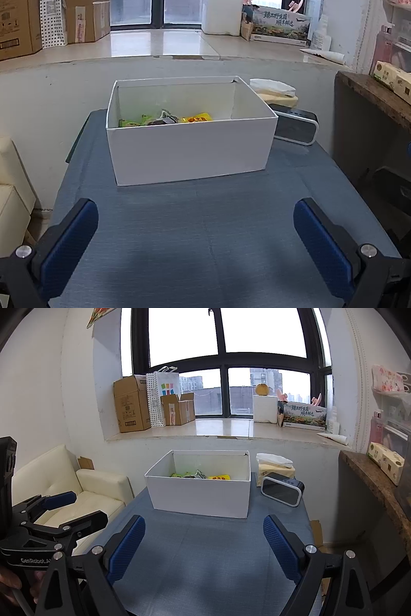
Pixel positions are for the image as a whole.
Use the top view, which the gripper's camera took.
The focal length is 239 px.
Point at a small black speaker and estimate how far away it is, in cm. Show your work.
Location: (295, 128)
Edges: (287, 141), (295, 108)
Size in pixels = sqrt((295 - 287)^2 + (141 - 108)^2) = 34 px
True size: about 7.8 cm
Depth = focal length * true size / size in pixels = 239 * 7.8 / 34 = 54.8 cm
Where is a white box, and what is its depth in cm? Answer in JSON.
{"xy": [190, 151], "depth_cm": 38.7}
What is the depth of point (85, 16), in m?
0.767
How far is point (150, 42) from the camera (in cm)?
81.5
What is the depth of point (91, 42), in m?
0.827
